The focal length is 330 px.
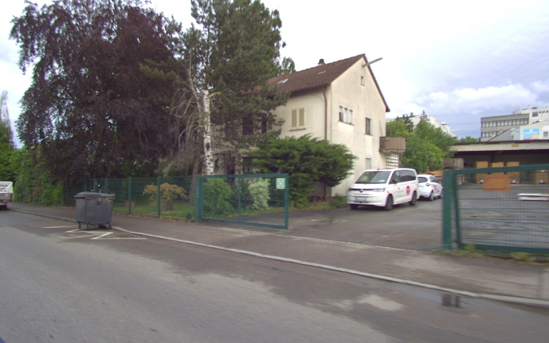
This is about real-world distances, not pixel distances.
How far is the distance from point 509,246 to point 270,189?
968 centimetres

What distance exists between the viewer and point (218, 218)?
1244cm

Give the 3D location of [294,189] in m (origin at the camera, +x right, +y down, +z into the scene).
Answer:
(0.89, 0.79, 15.04)

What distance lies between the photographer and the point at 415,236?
8500mm

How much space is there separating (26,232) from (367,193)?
43.5ft

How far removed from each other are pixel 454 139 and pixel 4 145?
1944 inches

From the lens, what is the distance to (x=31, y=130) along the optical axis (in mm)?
17650

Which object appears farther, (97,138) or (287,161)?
(97,138)

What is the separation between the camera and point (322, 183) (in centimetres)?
1705

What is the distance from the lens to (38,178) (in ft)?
74.8

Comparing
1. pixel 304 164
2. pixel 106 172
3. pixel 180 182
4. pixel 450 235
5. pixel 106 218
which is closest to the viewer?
pixel 450 235

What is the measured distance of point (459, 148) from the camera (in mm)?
41500

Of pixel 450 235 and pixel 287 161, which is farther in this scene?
pixel 287 161

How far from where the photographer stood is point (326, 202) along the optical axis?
61.7 ft

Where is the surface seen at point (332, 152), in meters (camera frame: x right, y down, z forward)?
(2.71, -0.84, 15.70)

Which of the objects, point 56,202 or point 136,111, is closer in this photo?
point 136,111

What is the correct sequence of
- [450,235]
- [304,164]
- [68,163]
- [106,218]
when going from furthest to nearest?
[68,163], [304,164], [106,218], [450,235]

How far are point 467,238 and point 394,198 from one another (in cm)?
876

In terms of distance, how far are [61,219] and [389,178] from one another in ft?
51.4

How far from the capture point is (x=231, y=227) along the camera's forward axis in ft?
35.4

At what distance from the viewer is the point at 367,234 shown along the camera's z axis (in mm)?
9082

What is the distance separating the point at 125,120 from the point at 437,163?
27.3m

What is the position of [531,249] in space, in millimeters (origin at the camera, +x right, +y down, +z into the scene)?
(4708, 1391, 6321)
